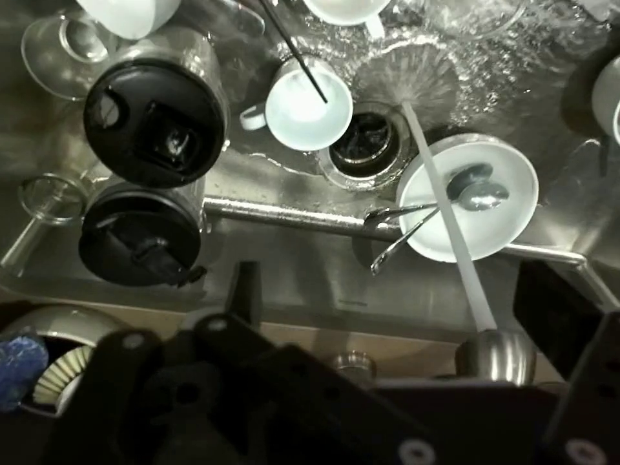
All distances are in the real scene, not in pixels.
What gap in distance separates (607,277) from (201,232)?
0.591 m

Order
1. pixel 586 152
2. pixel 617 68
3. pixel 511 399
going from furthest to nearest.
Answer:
pixel 586 152 → pixel 617 68 → pixel 511 399

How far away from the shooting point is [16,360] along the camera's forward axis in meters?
0.414

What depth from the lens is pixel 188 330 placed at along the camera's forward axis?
0.116 meters

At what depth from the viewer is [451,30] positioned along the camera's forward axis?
1.622 feet

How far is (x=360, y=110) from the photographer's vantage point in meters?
0.542

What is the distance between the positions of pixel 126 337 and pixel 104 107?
0.276 metres

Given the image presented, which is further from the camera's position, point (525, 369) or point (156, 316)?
point (156, 316)

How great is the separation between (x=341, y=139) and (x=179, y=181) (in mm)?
243

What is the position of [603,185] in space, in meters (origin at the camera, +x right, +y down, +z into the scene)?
(0.381, -0.061, 0.623)

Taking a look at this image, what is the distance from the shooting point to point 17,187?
447 millimetres

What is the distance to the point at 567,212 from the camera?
649mm

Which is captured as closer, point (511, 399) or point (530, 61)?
point (511, 399)

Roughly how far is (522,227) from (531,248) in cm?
9.0

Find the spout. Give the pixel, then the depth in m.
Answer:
(497, 358), 0.290 m

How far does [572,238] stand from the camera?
2.227ft

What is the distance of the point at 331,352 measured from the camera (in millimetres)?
524

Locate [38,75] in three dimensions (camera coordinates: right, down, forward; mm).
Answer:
(-246, -143, 427)
